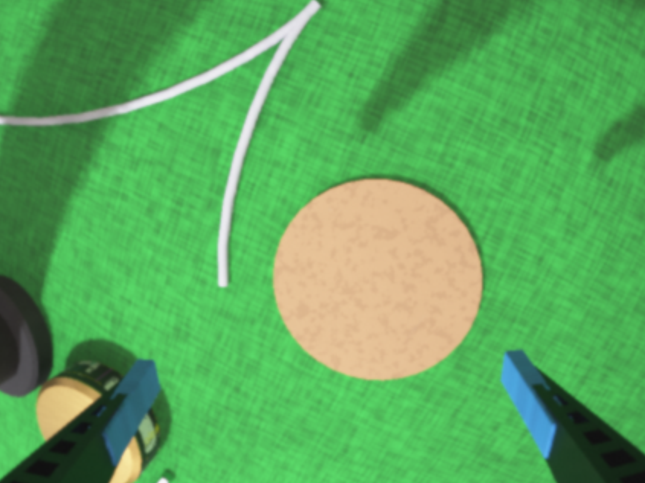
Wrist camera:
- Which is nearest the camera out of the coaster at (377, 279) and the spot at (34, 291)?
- The coaster at (377, 279)
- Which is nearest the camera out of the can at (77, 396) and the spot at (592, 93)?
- The spot at (592, 93)
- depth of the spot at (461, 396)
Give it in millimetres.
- 240 millimetres
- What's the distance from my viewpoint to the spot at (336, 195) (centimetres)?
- 22.7 centimetres
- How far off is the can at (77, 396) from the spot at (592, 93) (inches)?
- 12.9 inches
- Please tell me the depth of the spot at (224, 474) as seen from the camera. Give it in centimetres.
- 28.2 centimetres
